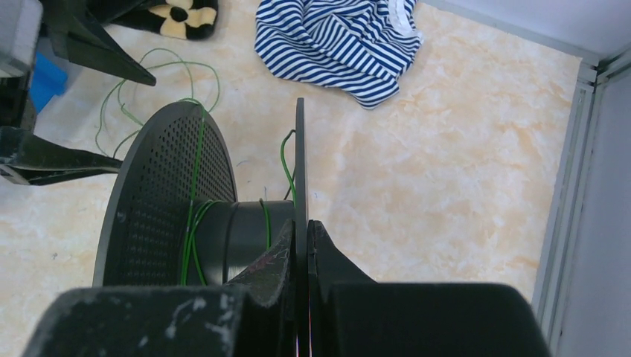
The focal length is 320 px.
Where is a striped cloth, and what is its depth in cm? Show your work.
Pixel: (338, 44)
Opposite edges: (258, 54), (414, 54)
Span in pixels = 414 - 258 = 156 px
True span: about 21.4 cm
Distance = focal length * true span / span in pixels = 320 * 21.4 / 156 = 43.9 cm
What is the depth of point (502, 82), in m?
0.478
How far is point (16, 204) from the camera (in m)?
0.411
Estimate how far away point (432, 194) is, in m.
0.438
